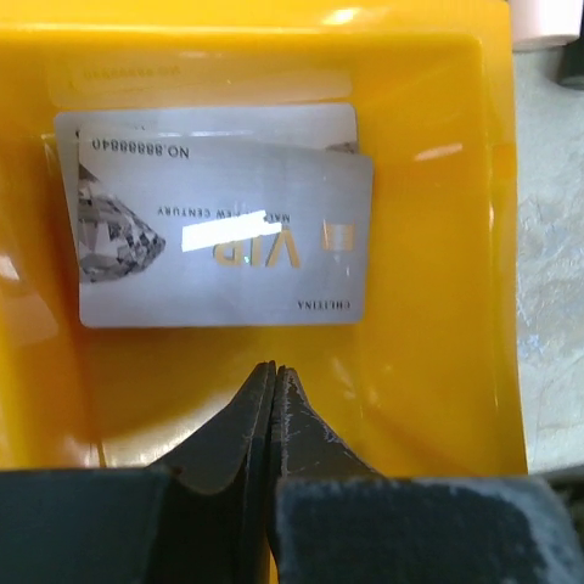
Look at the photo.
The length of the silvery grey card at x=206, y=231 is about 91 millimetres.
